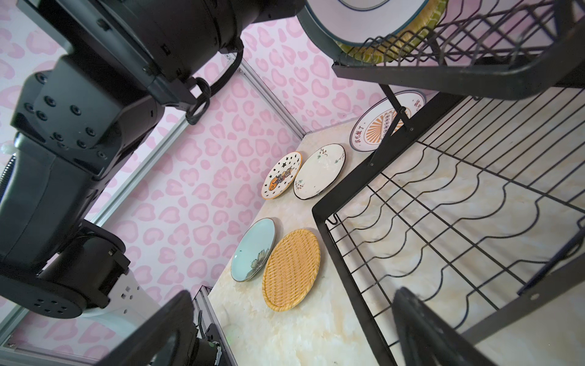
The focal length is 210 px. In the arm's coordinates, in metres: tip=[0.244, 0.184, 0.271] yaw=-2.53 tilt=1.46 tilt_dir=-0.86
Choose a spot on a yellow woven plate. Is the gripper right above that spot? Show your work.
Yellow woven plate: at (291, 270)
Spot straight below the gripper: below the picture
Gap right in the picture ≈ -0.222 m
Gap up in the picture ≈ 0.237 m
Picture right, in the arm's axes = (cos(yaw), sin(yaw)) = (cos(-2.53), sin(-2.53)) = (-0.819, -0.574)
Picture up, in the arm's axes = (-sin(yaw), cos(yaw)) = (0.574, -0.819)
Move = gap right × picture right + gap up × picture up = -0.222 × (-0.819, -0.574) + 0.237 × (0.574, -0.819) = (0.318, -0.067) m
New position = tip + move = (0.244, 0.184) + (0.318, -0.067) = (0.562, 0.117) m
Distance to move = √(0.318² + (-0.067)²) = 0.325 m
Lined up (within 0.02 m)? 0.325 ≥ 0.02, so no
